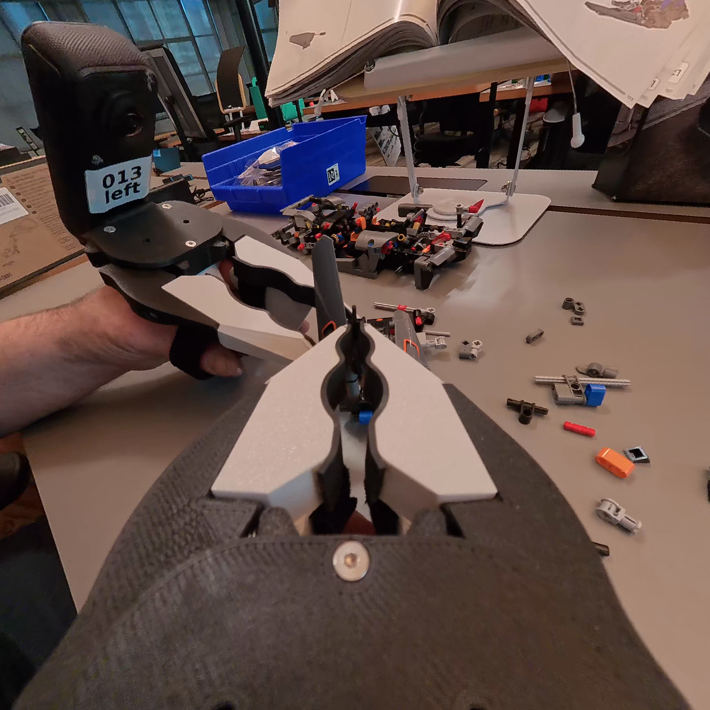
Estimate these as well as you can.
Length of the straight line joining point [39, 463] and point [702, 544]? In centimetres, please. 41.6 cm.
What's the straight distance from point [131, 385] over to point [202, 486]? In centimetres, please. 28.0 cm.
Check which of point [278, 282] and point [39, 463] is farther from the camera. Point [39, 463].
From where the camera sits, does point [131, 385] lie nearer than point [702, 544]? No.
What distance is point [695, 472] from the camera at? In centimetres, please. 15.8 cm.
